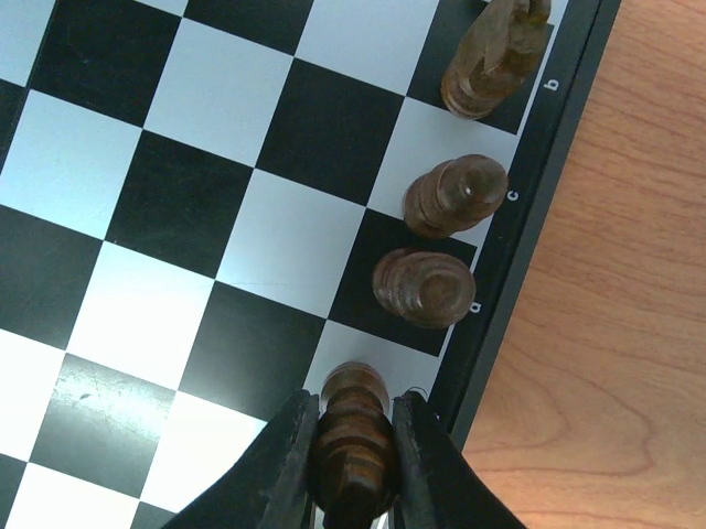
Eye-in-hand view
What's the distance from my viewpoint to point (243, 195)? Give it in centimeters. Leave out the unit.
11.5

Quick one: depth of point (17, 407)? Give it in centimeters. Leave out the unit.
11.5

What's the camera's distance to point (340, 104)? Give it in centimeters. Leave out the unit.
11.5

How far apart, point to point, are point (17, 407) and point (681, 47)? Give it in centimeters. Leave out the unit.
21.9

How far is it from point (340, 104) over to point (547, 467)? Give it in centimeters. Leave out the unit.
12.6

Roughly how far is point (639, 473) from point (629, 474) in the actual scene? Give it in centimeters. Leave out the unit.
0.3

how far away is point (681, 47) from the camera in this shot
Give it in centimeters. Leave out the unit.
13.2

